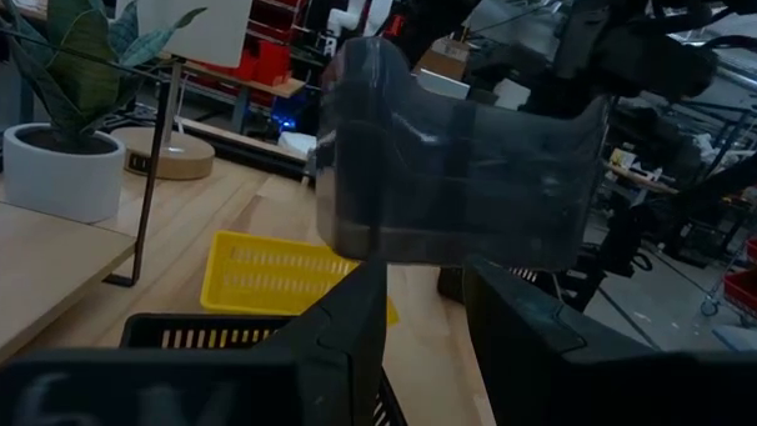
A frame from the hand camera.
Q: Pushed sideways the long way to the frame's border, which border does the black basket at pixel (168, 331) hit, right or left?
(a) right (b) left
A: a
Q: Which way should the black basket at pixel (168, 331) be pushed to move it toward the nearest side edge of the photo, left or right?
(a) right (b) left
A: b
